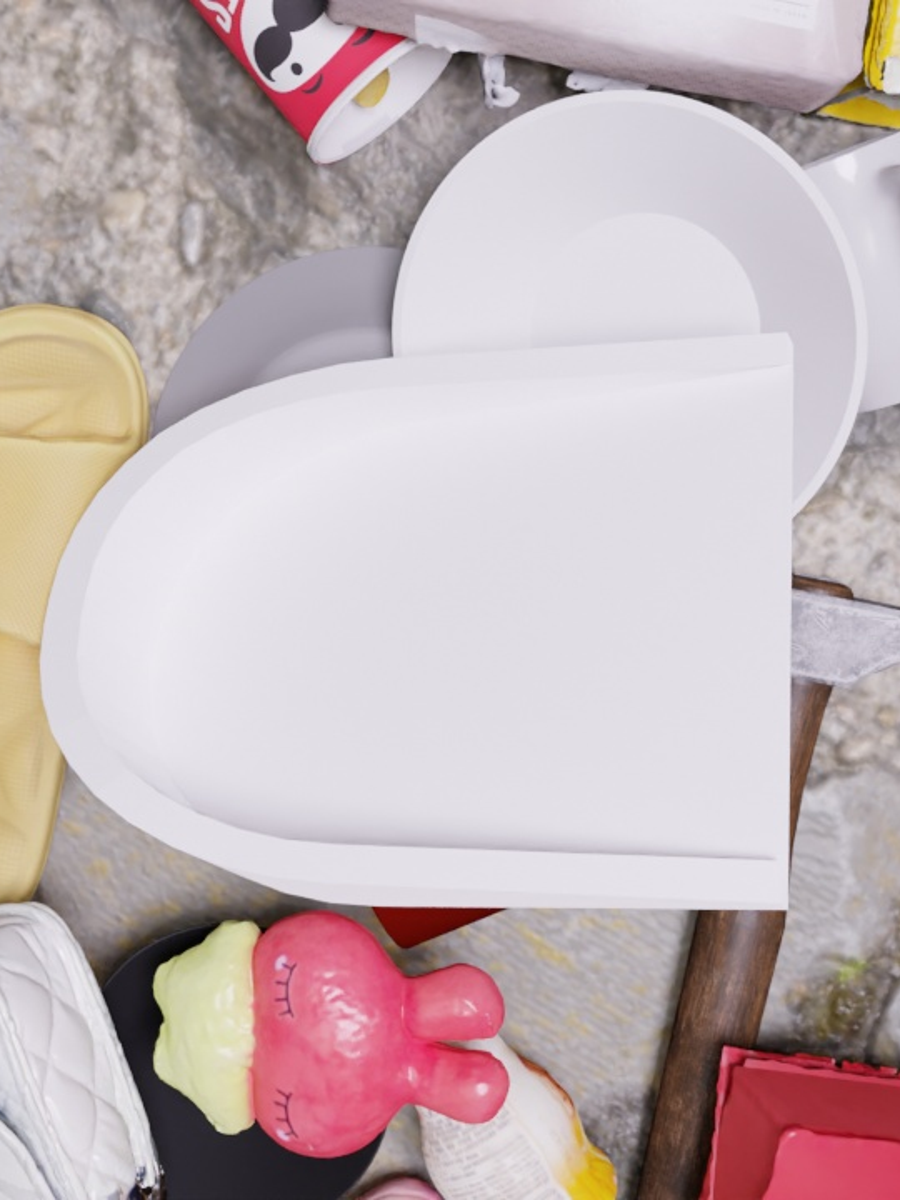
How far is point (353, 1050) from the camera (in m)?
0.537
